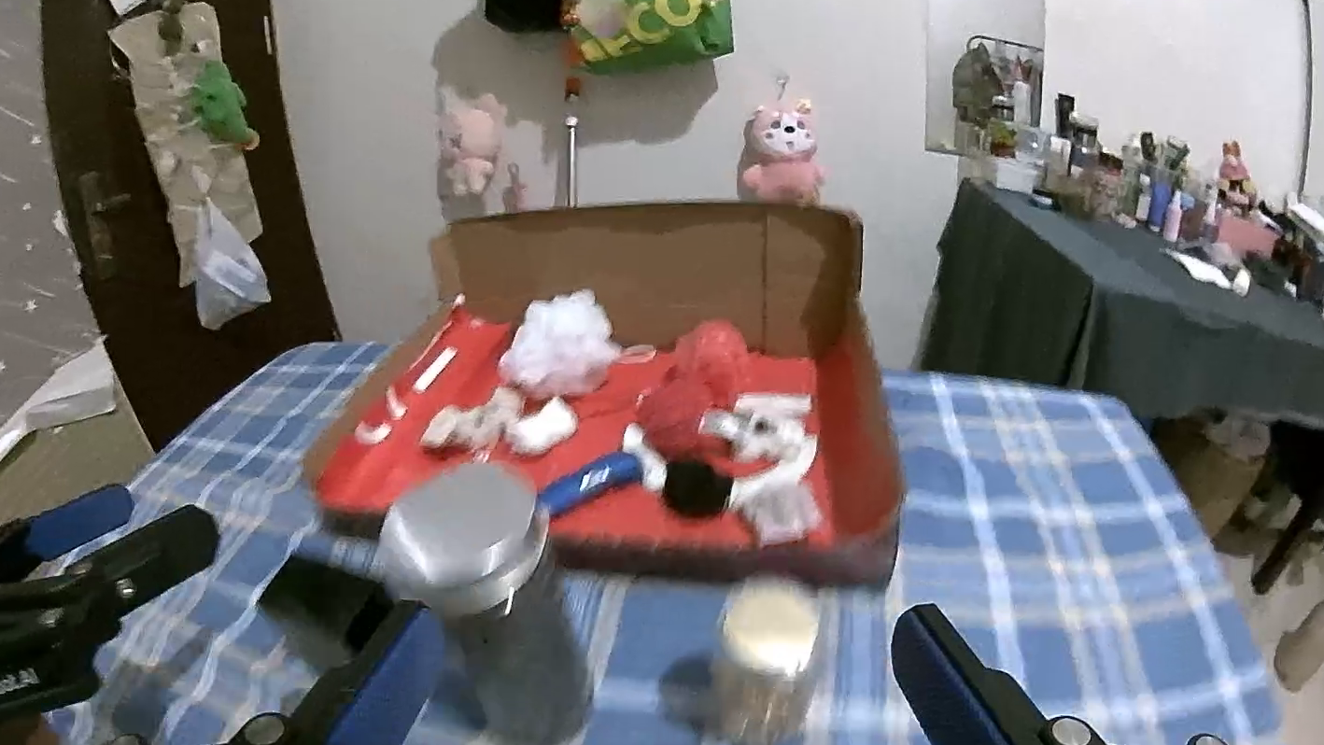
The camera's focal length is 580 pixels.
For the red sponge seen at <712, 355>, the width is 2.3 inches.
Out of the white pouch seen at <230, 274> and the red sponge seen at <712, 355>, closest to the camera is the red sponge.
